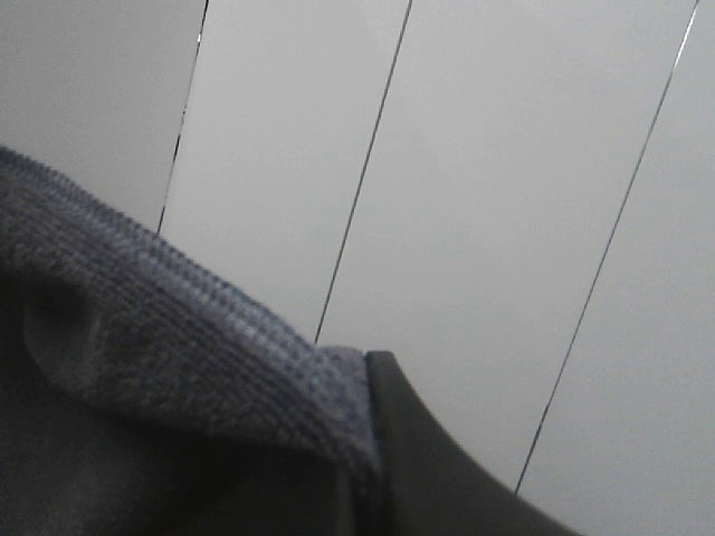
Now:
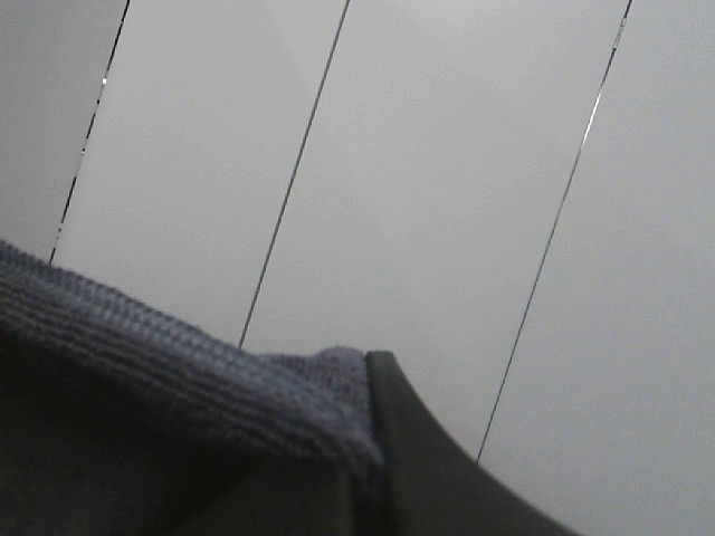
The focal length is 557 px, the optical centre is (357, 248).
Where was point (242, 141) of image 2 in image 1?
[317, 134]
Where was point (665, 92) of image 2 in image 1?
out of view
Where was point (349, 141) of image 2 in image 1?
[415, 131]
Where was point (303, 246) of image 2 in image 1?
[373, 230]
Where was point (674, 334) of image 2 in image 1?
out of view
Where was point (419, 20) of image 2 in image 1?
out of view
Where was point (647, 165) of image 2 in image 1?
out of view
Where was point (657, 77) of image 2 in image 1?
out of view
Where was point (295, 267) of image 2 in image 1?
[367, 250]
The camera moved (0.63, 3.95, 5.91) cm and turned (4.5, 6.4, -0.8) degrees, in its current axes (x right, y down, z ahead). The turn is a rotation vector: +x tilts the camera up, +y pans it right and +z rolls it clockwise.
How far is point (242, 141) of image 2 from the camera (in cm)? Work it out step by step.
Match in image 1: (317, 134)
Lens distortion: small
Without the rotation = (317, 134) rotated by (-4.5, -6.4, 0.8) degrees = (256, 177)
Parallax in y = 177 - 141 = 36 px
Pixels from centre = 177 - 248 = -71 px
Depth = (focal length * move down - pixels from centre * move ahead) / parallax = (557 * 3.95 - (-71) * 5.91) / 36 = (2200.15 - (-419.61)) / 36 = 2619.76 / 36 = 72.8 cm
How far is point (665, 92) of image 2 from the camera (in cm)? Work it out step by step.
Match in image 1: out of view, so can't triangulate
Depth ≈ 72.4 cm
